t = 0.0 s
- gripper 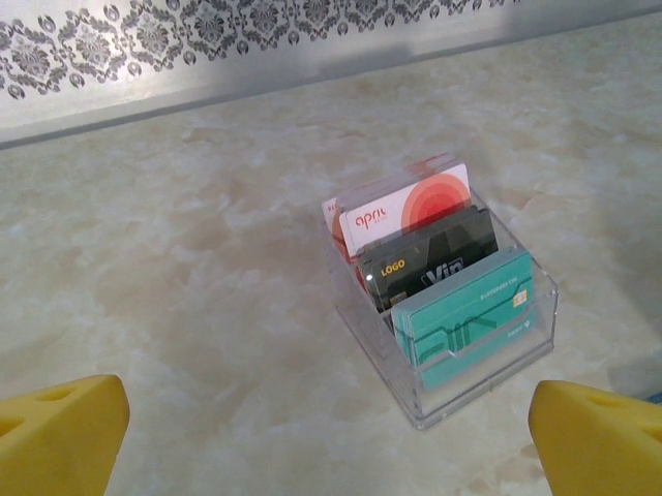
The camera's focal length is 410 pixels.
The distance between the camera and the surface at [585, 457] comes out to 7.5 centimetres.
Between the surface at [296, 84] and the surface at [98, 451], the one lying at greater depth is the surface at [296, 84].
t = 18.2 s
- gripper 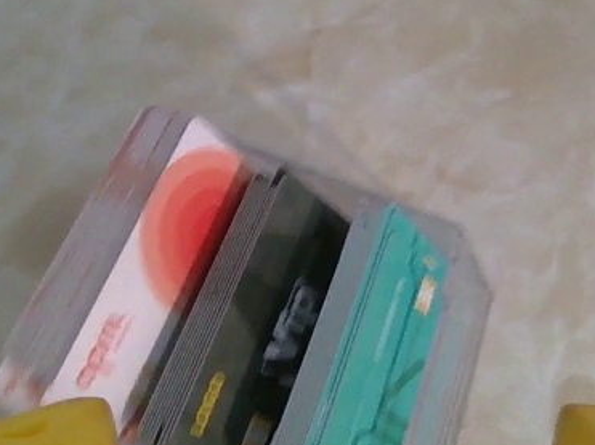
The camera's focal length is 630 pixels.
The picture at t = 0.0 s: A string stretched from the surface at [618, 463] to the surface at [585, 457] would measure 0.8 centimetres.
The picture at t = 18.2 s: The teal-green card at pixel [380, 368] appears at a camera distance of 18.7 centimetres.
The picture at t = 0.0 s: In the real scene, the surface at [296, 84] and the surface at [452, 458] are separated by 42.6 centimetres, point to point.
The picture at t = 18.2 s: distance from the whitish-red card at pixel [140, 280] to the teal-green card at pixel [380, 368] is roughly 7.4 centimetres
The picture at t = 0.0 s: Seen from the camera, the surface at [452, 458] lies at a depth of 21.7 centimetres.
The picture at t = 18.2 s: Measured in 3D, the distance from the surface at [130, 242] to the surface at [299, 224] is 5.3 centimetres.
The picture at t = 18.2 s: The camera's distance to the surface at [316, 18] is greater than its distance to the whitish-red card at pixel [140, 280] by 13.2 centimetres.
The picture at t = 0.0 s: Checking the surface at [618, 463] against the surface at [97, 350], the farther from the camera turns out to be the surface at [97, 350].
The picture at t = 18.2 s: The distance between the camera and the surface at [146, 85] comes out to 29.6 centimetres.
